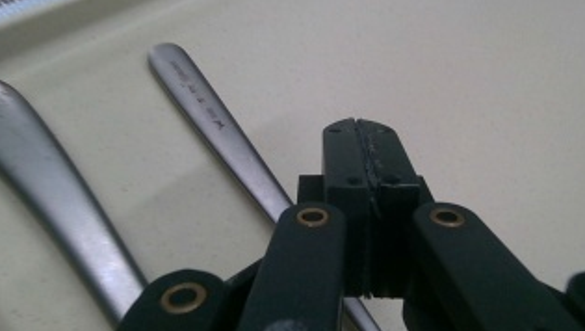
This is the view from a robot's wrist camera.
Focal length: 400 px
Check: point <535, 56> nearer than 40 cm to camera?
Yes.
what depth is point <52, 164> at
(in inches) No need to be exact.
4
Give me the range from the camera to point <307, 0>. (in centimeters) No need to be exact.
17
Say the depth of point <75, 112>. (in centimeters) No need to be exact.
12
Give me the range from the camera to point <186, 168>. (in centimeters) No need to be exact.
12
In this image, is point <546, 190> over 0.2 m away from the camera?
No.
